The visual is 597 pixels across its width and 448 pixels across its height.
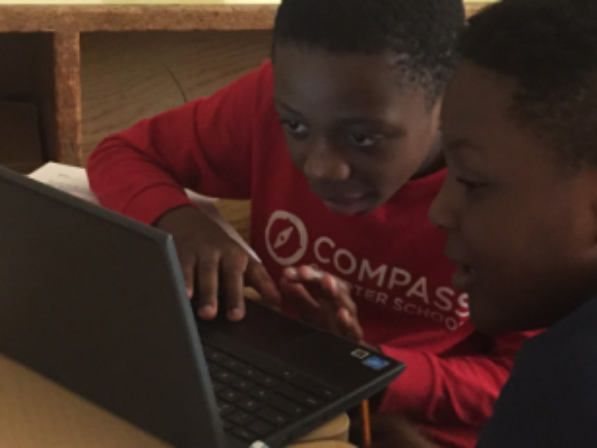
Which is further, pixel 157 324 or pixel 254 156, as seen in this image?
pixel 254 156

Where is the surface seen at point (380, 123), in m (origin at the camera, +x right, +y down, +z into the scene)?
(0.08, -0.10, 1.01)

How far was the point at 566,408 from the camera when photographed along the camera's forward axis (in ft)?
1.97

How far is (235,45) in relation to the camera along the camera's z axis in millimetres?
1969

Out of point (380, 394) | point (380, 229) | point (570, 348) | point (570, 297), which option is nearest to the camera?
point (570, 348)

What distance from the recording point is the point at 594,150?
27.1 inches

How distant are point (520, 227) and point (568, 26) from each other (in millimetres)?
141

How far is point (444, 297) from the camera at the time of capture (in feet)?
3.75

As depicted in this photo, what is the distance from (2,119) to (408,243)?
0.94 metres

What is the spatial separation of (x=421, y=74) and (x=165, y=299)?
46 centimetres

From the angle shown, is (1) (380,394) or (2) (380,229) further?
(2) (380,229)

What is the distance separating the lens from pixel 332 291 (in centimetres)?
92

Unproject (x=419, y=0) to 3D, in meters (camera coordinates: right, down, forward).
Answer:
(0.12, -0.21, 1.01)

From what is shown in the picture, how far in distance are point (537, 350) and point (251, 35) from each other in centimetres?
141

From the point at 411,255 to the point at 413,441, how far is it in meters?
0.33

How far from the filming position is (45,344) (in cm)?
83

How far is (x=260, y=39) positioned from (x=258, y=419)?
127 centimetres

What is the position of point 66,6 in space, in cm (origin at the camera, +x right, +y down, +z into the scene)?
(-32, -30, 146)

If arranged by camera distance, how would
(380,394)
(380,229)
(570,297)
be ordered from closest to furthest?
(570,297), (380,394), (380,229)

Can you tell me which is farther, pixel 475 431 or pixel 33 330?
pixel 475 431

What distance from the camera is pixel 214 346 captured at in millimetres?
889

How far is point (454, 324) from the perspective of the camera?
1.14m

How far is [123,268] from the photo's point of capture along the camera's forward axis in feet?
2.19
